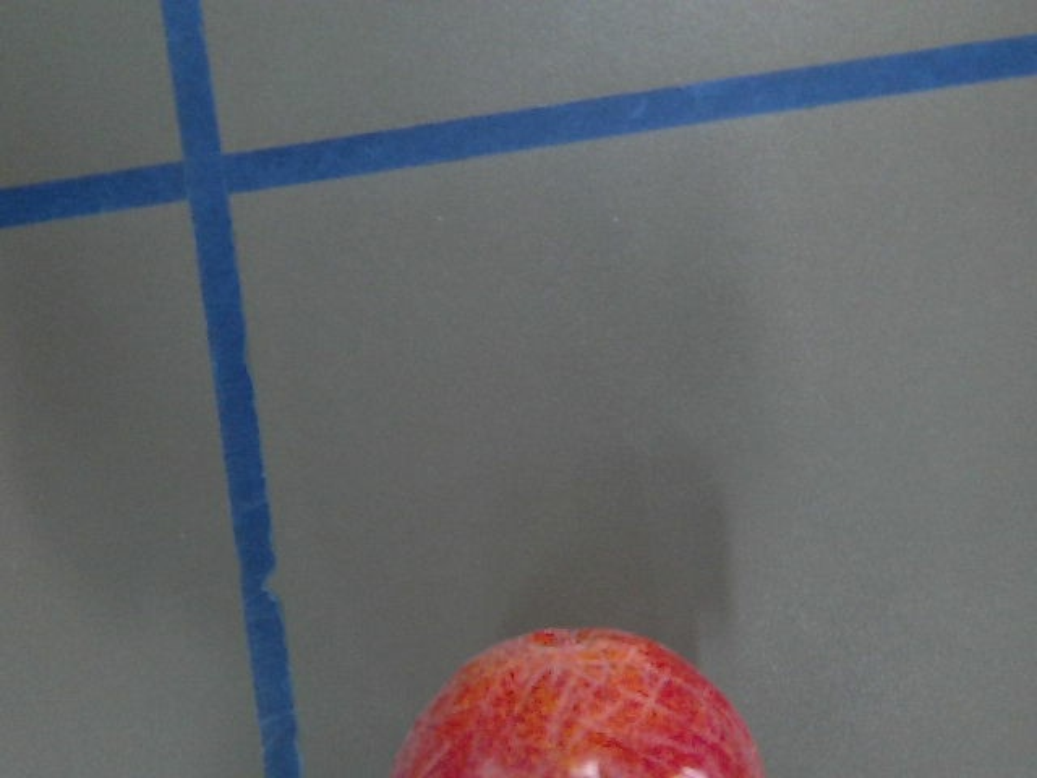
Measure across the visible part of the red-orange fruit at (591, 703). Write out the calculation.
True size ≈ 6.1 cm
Edges: (431, 703), (729, 703)
Size in pixels = 729 - 431 = 298 px
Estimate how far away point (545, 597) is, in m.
0.188
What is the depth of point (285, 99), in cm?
18.8
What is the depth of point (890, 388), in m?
0.185
